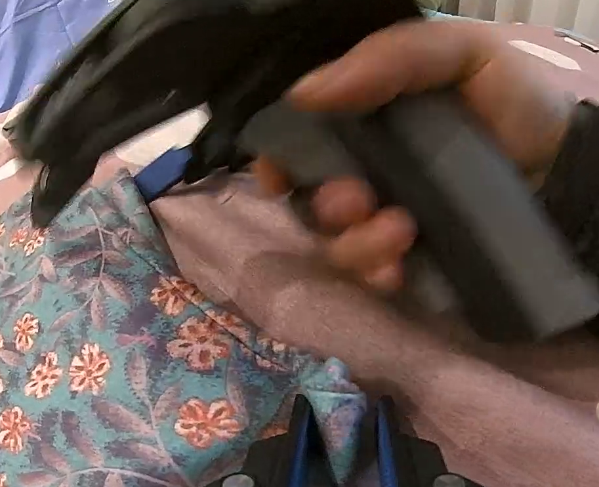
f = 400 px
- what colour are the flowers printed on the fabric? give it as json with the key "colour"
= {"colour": "orange"}
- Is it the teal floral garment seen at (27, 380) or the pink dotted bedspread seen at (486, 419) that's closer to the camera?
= pink dotted bedspread
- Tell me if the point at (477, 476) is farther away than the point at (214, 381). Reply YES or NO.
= NO.
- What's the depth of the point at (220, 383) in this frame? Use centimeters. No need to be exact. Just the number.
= 12
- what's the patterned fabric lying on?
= a pinkish bed cover
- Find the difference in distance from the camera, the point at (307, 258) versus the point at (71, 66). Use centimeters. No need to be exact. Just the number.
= 6
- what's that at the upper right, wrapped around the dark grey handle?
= it's a person's hand gripping the handle of a black device.
